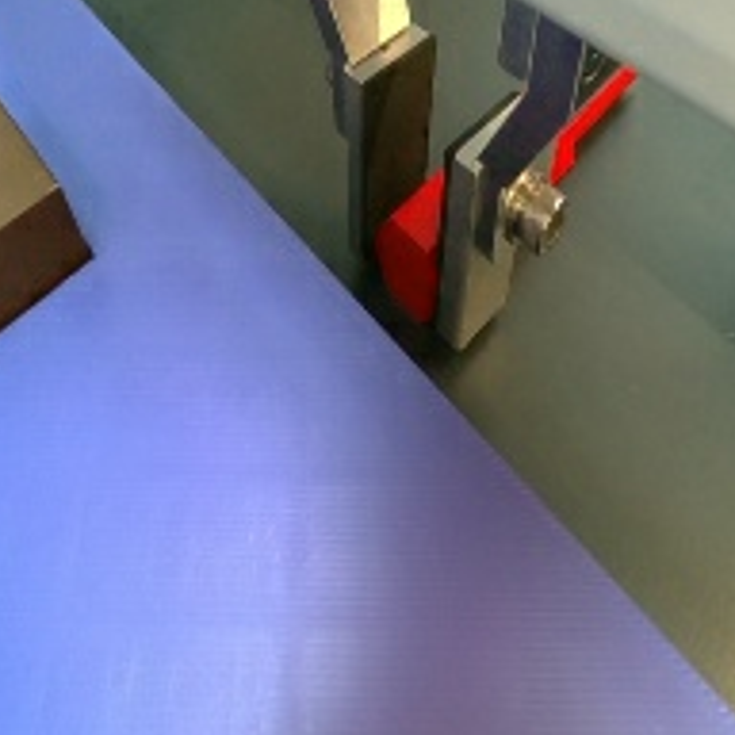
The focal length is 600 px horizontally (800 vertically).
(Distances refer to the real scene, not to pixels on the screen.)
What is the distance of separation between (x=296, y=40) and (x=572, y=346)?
0.400ft

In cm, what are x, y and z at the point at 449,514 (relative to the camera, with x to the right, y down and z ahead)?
(1.0, 1.3, 7.0)

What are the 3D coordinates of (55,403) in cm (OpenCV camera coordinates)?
(-4.0, 0.4, 7.8)

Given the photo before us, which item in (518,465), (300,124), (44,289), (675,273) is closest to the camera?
(44,289)

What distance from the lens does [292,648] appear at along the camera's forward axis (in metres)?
0.064

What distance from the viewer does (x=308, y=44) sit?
0.202m

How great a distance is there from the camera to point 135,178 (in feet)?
0.315

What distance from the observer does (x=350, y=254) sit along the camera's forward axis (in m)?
0.161

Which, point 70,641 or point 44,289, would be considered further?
point 44,289

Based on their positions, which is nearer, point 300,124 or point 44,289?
point 44,289

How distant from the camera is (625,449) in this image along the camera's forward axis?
13.4cm

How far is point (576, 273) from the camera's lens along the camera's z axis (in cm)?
15.7

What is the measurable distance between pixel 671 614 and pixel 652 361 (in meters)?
0.048

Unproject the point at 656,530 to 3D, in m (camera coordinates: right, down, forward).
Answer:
(0.062, 0.026, 0.126)

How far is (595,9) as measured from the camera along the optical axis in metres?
0.067

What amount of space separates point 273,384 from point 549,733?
0.045 m

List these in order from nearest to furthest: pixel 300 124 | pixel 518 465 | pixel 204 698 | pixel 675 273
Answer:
pixel 204 698, pixel 518 465, pixel 675 273, pixel 300 124

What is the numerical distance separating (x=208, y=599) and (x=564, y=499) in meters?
0.087

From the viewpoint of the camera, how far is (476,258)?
13.1 cm

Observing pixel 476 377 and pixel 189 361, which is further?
pixel 476 377

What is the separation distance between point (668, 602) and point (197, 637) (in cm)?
9.7

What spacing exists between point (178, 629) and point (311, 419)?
0.079 feet

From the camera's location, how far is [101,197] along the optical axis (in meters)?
0.094
